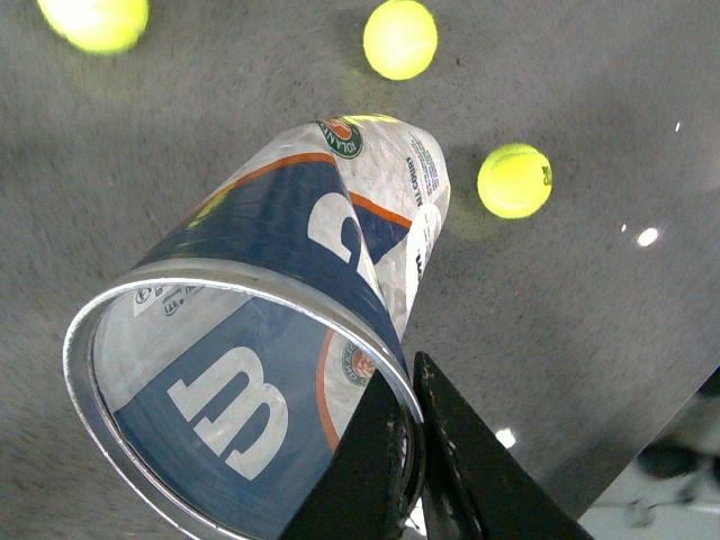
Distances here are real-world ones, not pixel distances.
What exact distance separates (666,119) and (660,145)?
4.7 cm

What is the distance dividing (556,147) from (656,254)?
0.175 metres

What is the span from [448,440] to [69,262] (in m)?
0.318

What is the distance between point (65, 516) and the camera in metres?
0.271

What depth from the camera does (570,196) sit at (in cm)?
48.7

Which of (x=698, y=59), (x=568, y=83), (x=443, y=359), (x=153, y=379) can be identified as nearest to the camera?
(x=153, y=379)

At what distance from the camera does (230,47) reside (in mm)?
386

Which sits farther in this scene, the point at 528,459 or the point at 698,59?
the point at 698,59

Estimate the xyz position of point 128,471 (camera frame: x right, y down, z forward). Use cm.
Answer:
(-5.3, 4.5, 10.3)

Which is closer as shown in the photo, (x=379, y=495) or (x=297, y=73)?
(x=379, y=495)

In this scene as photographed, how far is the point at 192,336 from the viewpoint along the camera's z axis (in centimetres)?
12.3

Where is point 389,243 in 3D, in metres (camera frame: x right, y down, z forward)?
(0.010, -0.011, 0.144)

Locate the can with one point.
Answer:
[281,338]

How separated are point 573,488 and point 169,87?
49.1 cm

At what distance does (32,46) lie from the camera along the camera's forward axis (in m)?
0.328

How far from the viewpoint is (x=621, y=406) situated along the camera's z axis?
17.65 inches

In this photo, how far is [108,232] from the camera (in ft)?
1.044

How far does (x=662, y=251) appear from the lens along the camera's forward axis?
0.524 metres
